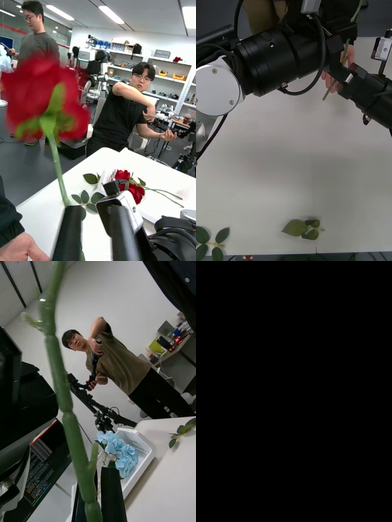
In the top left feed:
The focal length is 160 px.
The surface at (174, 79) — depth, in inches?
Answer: 191.8
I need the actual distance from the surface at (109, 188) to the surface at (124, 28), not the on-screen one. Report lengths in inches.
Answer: 241.0
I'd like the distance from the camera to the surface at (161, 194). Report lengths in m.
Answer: 0.702
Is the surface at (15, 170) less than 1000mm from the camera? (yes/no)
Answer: no
